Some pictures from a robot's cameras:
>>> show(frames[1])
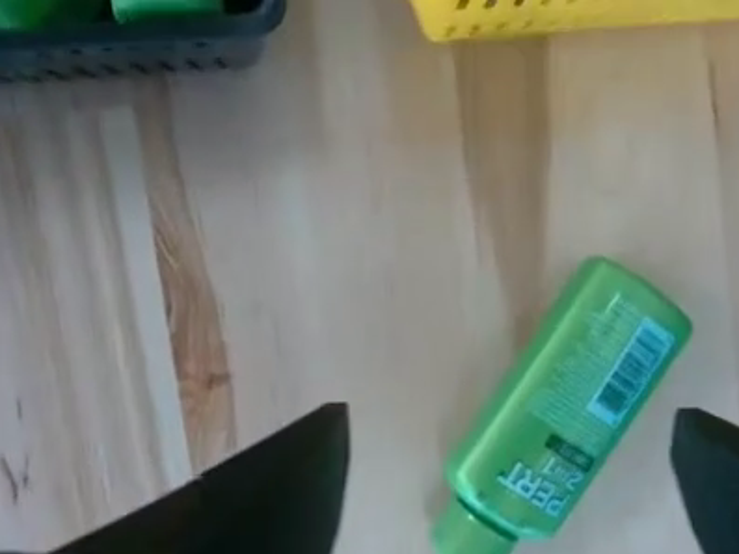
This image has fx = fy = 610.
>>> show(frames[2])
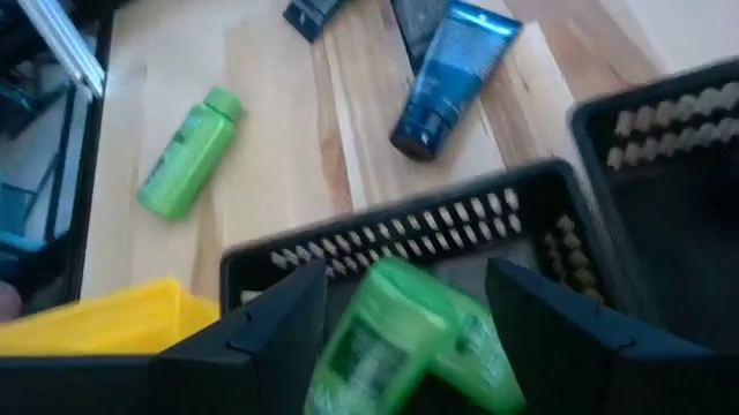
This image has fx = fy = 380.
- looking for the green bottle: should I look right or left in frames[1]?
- Right.
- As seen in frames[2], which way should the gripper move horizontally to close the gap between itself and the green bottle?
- Left.
